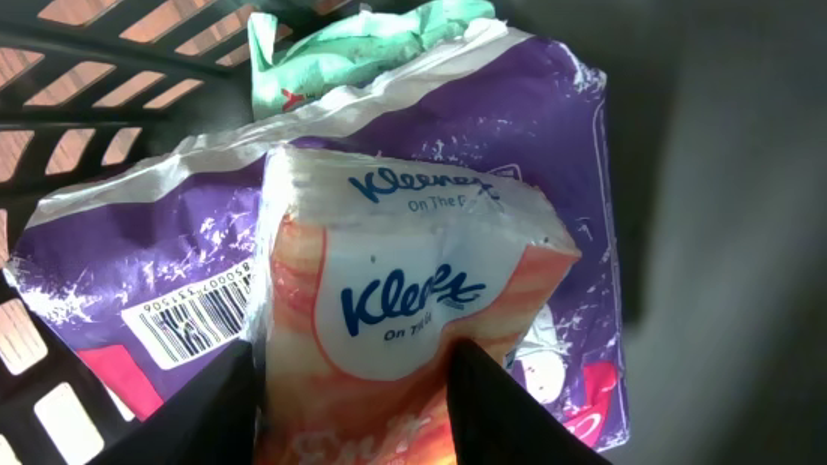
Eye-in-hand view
* **lateral and vertical TCP move to the white barcode (cm):** left: 3.4 and up: 0.2
* **the white barcode observed depth (cm):** 10.3
